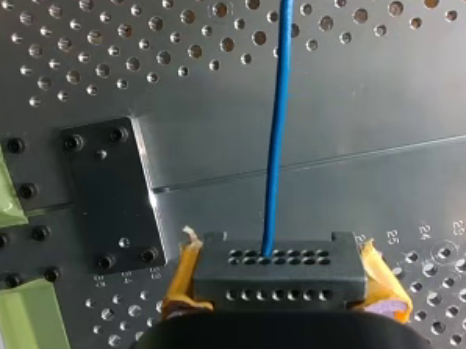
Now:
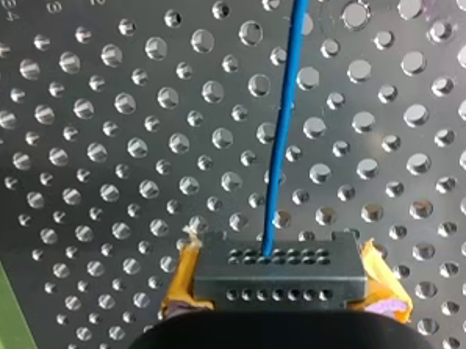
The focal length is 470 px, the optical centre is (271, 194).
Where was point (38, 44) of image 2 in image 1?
[142, 296]
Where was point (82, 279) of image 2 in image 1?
out of view
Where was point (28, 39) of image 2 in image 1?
[136, 293]
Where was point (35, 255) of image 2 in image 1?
out of view
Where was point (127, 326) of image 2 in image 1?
out of view
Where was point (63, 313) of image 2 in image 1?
out of view
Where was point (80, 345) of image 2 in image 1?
out of view
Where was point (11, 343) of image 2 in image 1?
out of view
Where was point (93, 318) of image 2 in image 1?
out of view
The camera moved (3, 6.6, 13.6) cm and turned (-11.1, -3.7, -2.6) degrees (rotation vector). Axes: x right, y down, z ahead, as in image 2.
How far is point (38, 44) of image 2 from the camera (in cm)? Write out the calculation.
Same point in image 1: (142, 296)
Lens distortion: small
With the camera's turn undone = (142, 296) rotated by (11.1, 3.7, 2.6) degrees = (174, 198)
Parallax in y = 198 − 44 = 154 px
Pixels from centre = 198 − 194 = 4 px
Depth = (focal length × move down − pixels from centre × move ahead) ÷ parallax = (470 × 6.6 − 4 × 13.6) ÷ 154 = (3102 − 54.4) ÷ 154 = 3047.6 ÷ 154 = 19.8 cm
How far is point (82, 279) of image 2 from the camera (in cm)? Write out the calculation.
Same point in image 1: out of view, so can't triangulate
Depth by eye ≈ 24.6 cm
